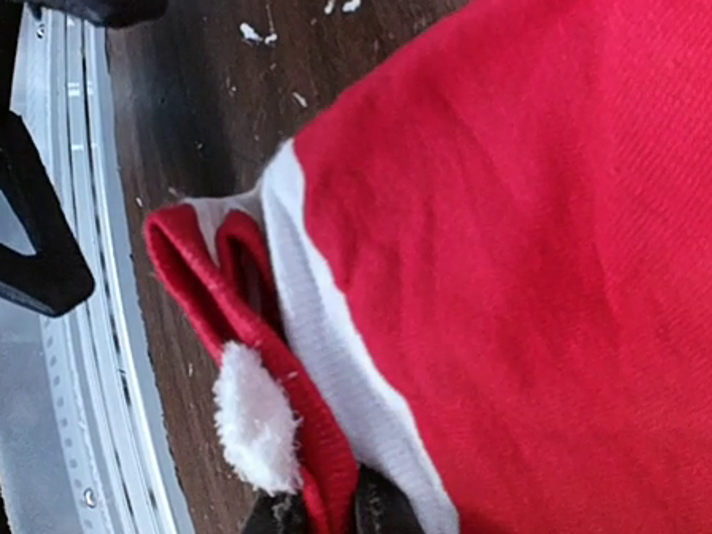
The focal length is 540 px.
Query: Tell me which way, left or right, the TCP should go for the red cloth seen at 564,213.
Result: right
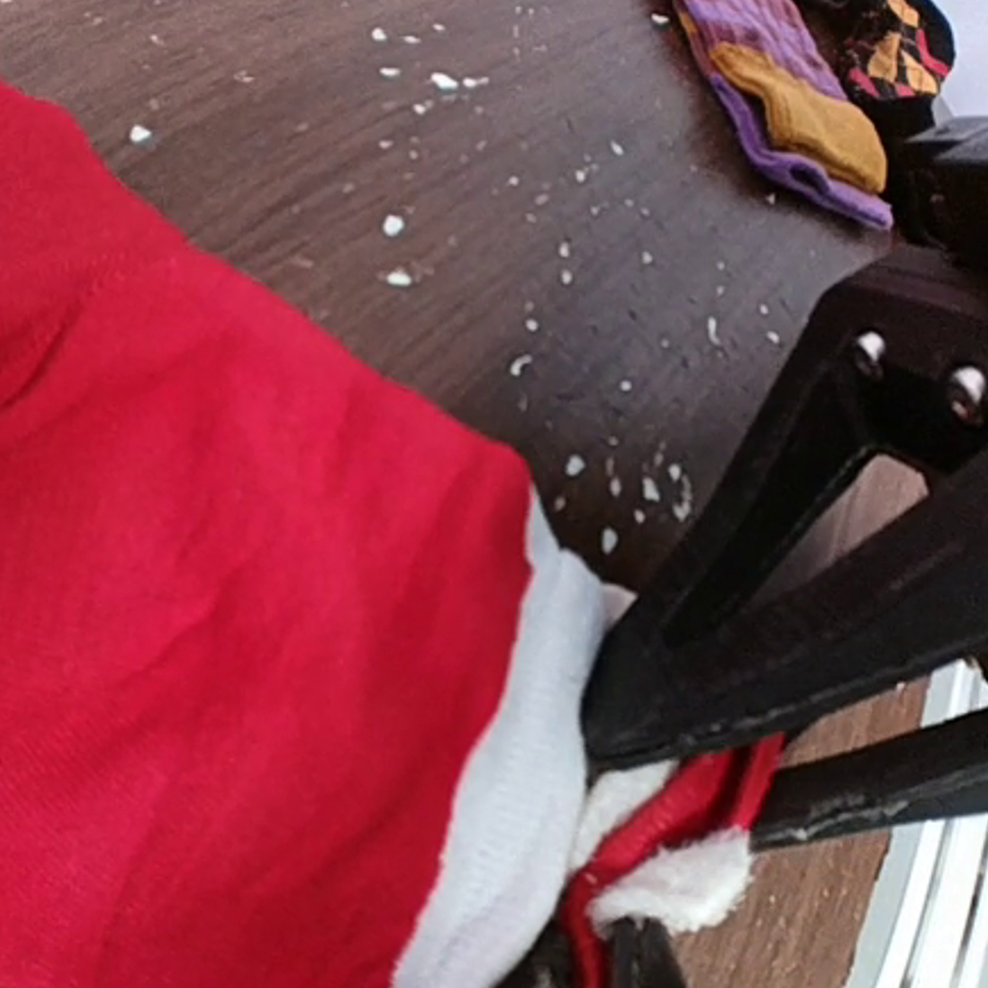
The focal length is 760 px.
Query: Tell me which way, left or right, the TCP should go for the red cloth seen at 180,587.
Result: left
